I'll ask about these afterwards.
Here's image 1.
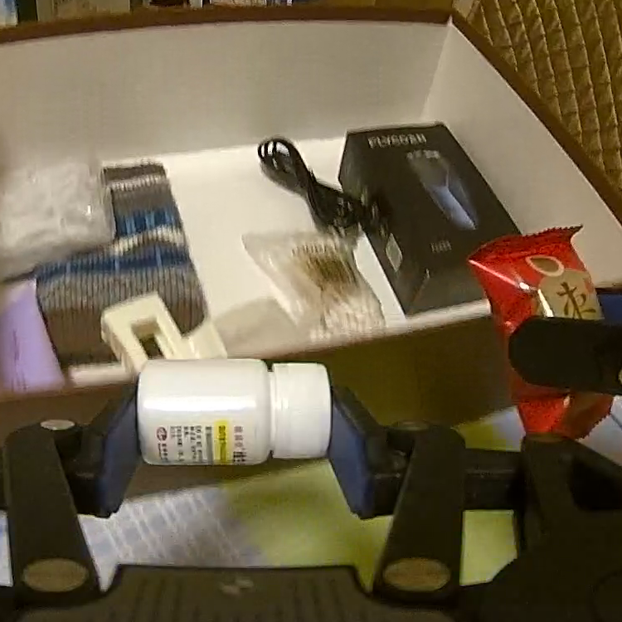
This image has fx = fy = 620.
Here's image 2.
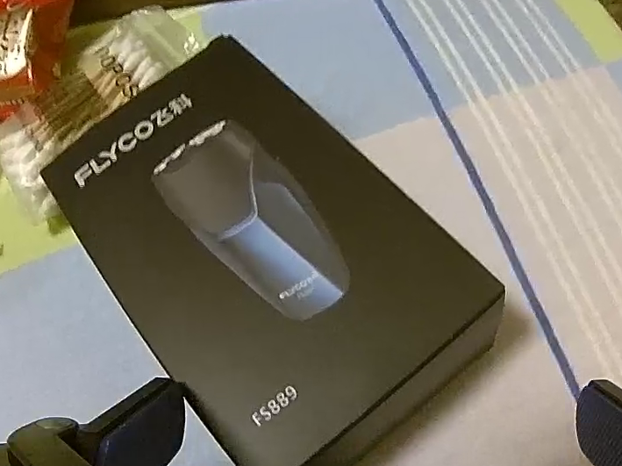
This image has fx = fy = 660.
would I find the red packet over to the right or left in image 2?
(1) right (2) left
(2) left
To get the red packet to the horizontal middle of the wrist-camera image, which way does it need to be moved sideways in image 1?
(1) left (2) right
(1) left
